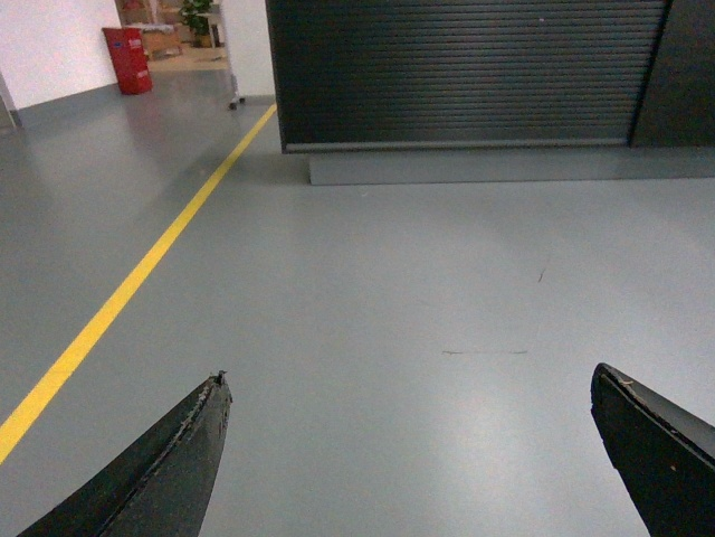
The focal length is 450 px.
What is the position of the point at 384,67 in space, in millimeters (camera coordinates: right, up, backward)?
(60, 722, -1543)

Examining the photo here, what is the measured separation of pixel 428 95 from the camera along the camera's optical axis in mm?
1593

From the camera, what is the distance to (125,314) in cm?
111.0

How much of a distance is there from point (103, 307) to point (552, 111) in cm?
159.3

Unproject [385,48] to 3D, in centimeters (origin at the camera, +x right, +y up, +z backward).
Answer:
(6.3, 77.4, -151.6)

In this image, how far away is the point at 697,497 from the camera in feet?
0.234

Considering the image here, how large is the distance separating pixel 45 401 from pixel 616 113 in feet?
6.345

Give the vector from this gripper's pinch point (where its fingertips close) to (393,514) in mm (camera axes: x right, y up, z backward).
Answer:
(31, -337, -576)

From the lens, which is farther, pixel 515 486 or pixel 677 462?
pixel 515 486

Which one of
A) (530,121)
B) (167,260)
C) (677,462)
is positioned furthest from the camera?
(530,121)

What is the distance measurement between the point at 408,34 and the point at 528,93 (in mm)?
481

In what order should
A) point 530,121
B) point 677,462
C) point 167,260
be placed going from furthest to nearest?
point 530,121 > point 167,260 > point 677,462

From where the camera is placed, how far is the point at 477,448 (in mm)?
769

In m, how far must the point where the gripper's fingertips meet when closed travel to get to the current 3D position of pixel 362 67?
1.622

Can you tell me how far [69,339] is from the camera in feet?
3.389

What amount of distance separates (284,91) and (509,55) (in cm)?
79.1

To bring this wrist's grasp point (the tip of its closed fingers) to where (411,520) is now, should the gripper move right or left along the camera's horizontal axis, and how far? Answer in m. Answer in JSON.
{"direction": "right", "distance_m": 0.057}

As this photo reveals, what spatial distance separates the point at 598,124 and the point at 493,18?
1.845ft

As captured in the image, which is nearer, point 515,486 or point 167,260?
point 515,486

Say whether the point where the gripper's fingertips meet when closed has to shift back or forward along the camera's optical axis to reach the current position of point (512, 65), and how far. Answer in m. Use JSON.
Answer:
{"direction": "forward", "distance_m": 1.455}

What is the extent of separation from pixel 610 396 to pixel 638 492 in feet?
0.059

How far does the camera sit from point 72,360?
3.207ft

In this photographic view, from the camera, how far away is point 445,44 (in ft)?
4.969

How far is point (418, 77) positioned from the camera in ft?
5.127

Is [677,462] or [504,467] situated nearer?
[677,462]

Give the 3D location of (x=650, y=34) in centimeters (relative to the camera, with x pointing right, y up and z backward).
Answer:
(97.0, 83.2, -152.8)

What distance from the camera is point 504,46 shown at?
1.526 m
